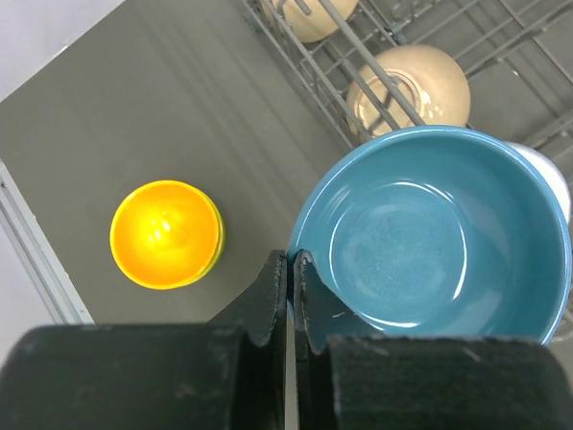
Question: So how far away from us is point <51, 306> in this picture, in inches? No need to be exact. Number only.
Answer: 21

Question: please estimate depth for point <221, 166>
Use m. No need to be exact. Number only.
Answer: 0.46

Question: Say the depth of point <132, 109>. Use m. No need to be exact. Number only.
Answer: 0.49

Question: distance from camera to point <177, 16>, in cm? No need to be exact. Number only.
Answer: 49

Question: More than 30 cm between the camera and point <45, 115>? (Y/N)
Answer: Y

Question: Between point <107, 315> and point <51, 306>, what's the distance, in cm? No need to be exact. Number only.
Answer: 11

